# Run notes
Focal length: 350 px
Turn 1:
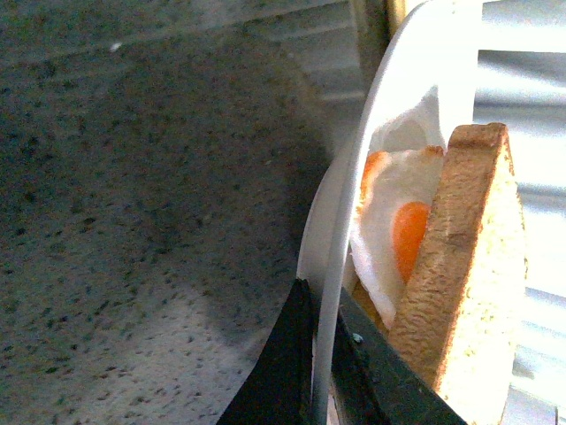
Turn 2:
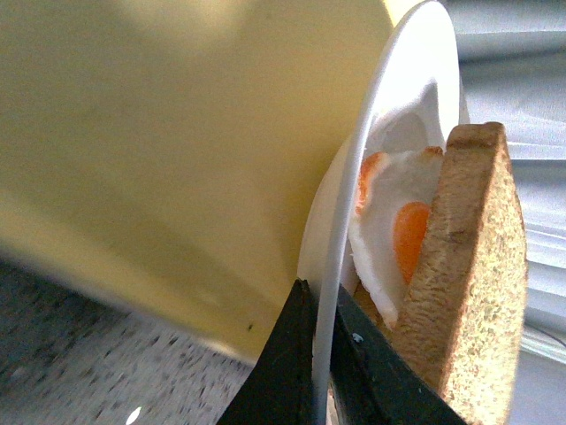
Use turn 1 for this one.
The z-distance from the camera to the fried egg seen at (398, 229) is one hundred thirty-two millimetres.
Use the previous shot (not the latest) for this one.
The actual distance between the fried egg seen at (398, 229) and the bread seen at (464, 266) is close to twenty-six millimetres.
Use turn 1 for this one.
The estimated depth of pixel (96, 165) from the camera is seventy-nine millimetres.
